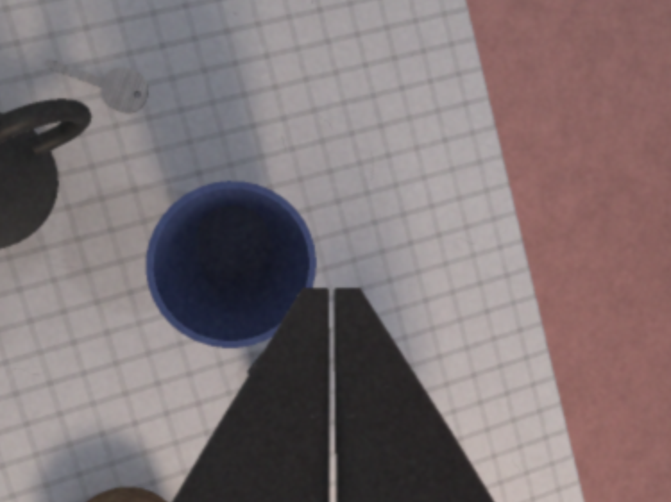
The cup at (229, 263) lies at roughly 33.4 cm from the camera.
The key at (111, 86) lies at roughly 31.2 cm from the camera.
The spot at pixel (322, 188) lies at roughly 34.2 cm from the camera.
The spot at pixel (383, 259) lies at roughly 35.4 cm from the camera.
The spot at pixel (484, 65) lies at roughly 128.3 cm from the camera.
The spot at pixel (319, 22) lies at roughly 33.1 cm from the camera.
